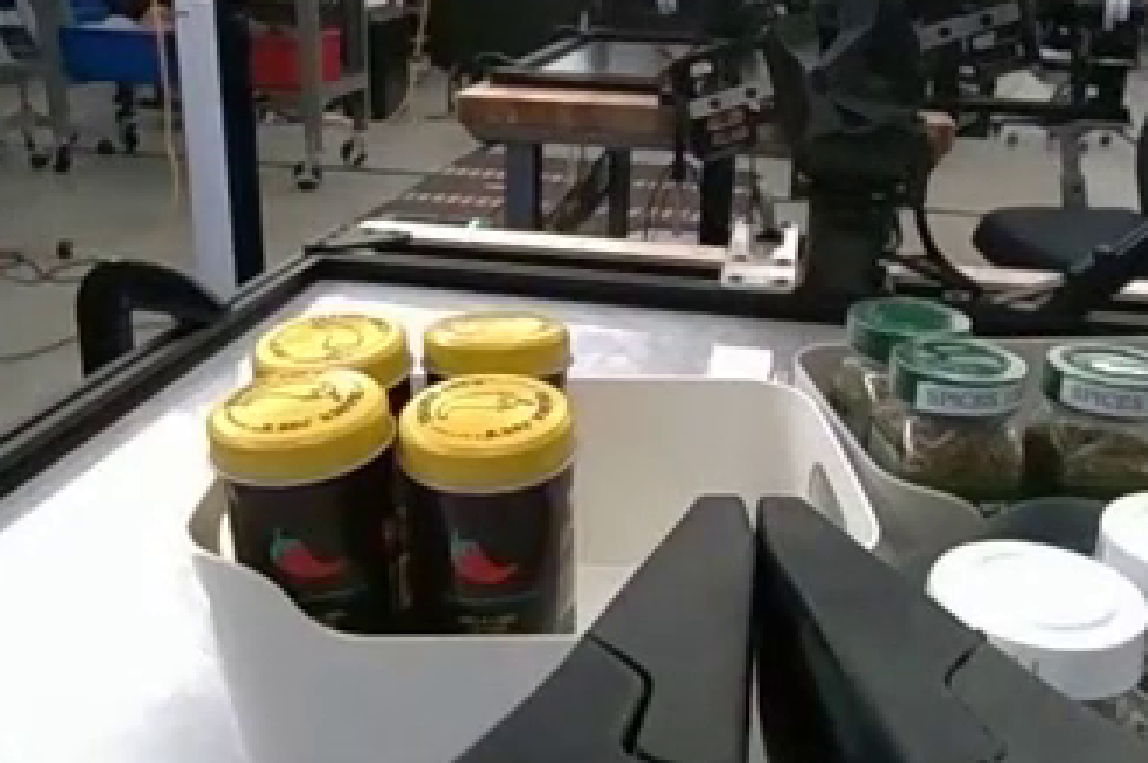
The arm must reach the green lid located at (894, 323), starting from the yellow-lidded jar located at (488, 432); which direction across the image is that, right or left?
Right
In a mirrored, selfie-style preview of this shot, which way from the green lid is the yellow-lidded jar: left or right?
Right
